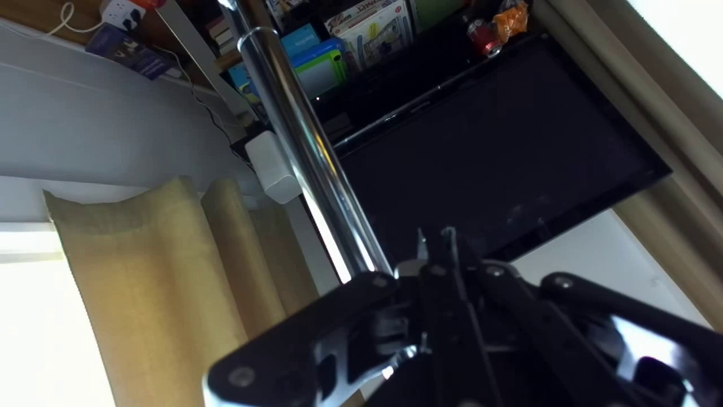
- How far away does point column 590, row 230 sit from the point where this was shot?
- 137.8 centimeters
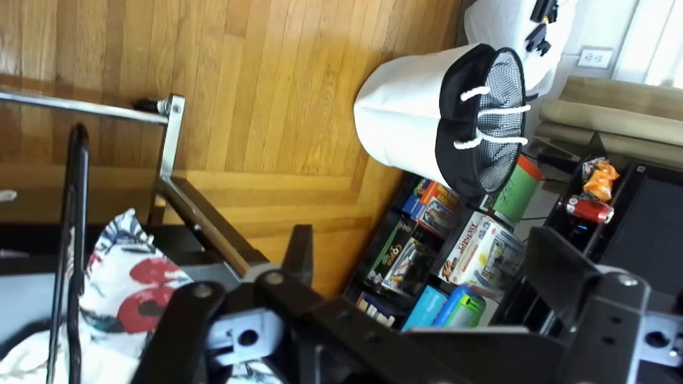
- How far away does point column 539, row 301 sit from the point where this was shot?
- 125.5 centimeters
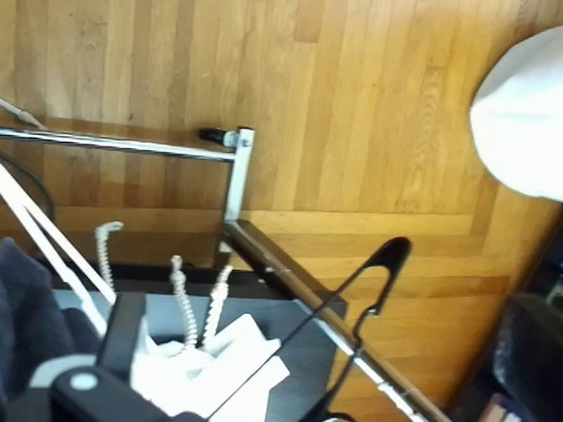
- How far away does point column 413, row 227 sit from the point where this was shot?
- 151.4 centimeters
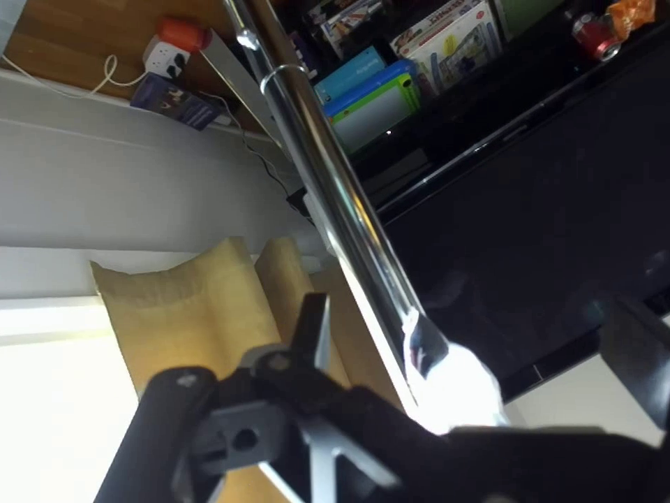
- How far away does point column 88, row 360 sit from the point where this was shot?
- 91.7 centimeters
